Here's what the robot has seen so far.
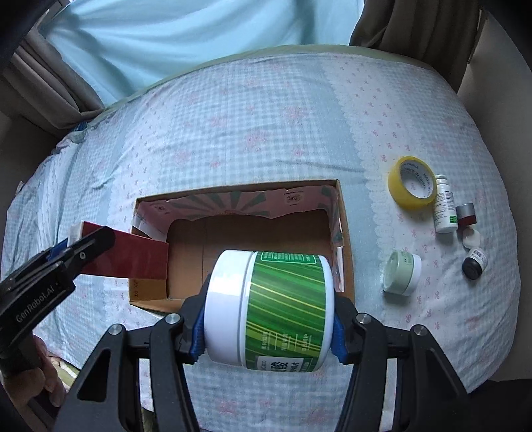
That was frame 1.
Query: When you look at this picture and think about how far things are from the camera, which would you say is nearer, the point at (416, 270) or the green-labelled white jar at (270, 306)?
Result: the green-labelled white jar at (270, 306)
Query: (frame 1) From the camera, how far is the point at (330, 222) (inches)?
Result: 11.8 inches
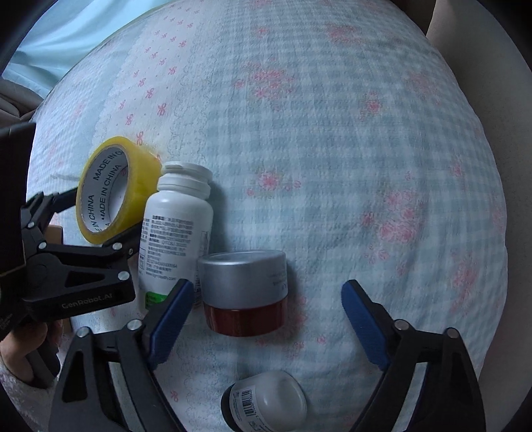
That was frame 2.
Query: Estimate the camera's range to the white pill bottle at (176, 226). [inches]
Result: 4.2 inches
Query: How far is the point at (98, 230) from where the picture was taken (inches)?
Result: 5.1 inches
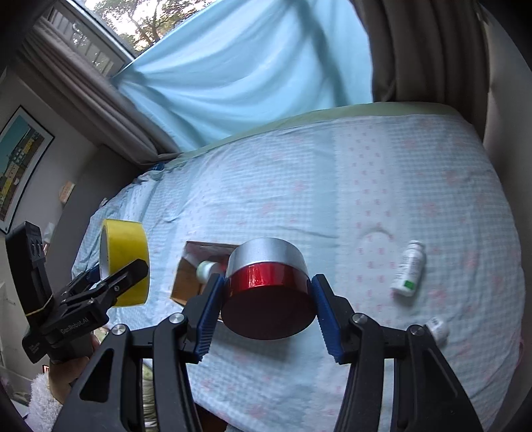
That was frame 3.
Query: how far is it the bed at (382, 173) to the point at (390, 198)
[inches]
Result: 3.1 inches
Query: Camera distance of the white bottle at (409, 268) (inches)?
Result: 11.8 inches
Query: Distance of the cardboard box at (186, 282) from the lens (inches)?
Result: 20.6 inches
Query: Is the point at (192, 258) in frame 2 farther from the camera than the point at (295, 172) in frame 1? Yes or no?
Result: no
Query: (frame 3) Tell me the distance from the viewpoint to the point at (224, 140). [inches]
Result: 33.7 inches
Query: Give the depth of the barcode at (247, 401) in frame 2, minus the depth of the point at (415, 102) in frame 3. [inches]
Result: -14.9 inches
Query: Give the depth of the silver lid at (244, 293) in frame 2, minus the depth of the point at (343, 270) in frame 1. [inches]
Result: -5.0 inches
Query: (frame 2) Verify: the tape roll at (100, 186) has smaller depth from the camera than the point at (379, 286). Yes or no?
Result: no
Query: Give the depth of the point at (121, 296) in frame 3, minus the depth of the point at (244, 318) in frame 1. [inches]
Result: 3.4 inches
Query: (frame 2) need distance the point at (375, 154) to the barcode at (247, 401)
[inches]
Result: 7.5 inches
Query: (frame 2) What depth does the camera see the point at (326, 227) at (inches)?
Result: 5.1 inches
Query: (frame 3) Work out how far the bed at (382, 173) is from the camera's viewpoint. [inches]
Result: 17.4 inches
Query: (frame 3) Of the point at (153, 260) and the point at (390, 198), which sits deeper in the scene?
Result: the point at (153, 260)
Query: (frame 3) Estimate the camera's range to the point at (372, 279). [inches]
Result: 14.4 inches
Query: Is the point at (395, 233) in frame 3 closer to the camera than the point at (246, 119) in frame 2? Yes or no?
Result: no
